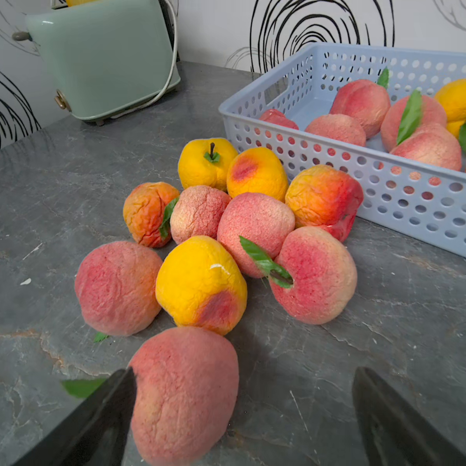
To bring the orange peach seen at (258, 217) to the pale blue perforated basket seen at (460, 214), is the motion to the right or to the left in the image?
right
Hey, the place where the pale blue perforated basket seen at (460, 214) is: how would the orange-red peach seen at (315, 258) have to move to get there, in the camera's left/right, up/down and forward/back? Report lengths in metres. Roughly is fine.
right by 0.13 / up by 0.03 / forward by 0.04
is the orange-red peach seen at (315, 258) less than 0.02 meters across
No.
